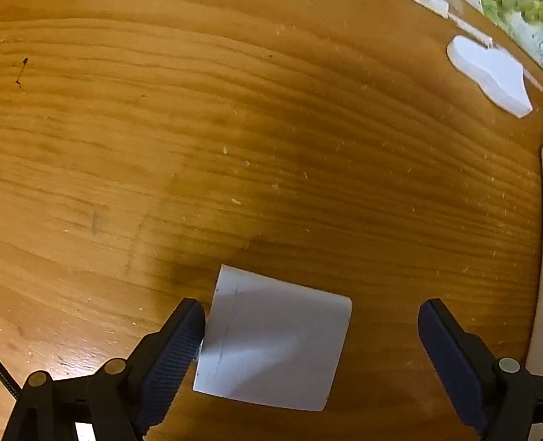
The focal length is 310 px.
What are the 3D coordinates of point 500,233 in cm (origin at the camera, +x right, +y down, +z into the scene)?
(16.4, 0.9, 17.4)

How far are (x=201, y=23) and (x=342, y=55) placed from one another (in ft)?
0.299

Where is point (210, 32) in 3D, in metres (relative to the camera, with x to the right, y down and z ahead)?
(-0.040, -0.112, 0.156)

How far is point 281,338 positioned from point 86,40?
203 mm

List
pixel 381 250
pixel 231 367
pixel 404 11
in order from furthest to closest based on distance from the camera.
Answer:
pixel 404 11 > pixel 381 250 > pixel 231 367

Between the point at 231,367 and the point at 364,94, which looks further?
the point at 364,94

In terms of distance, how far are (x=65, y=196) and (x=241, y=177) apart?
0.095m

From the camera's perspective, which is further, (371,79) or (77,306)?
(371,79)

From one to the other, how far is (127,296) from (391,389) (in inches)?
5.95

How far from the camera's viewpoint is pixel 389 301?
153 mm

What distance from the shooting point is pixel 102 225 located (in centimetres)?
13.4

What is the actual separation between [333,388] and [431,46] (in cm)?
24.9

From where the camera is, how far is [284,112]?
0.515 ft

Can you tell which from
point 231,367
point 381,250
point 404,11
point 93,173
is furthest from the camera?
point 404,11

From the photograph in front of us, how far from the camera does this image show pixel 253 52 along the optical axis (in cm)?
15.9

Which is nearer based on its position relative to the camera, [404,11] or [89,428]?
[89,428]

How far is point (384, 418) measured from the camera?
14.4 cm

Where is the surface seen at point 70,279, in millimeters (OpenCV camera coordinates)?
(-102, 29, 127)

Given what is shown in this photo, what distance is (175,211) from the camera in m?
0.141

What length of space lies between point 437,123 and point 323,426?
0.202m

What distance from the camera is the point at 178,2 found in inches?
6.12

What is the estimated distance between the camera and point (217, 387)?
10.8cm

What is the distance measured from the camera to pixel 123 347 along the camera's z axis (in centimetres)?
12.8
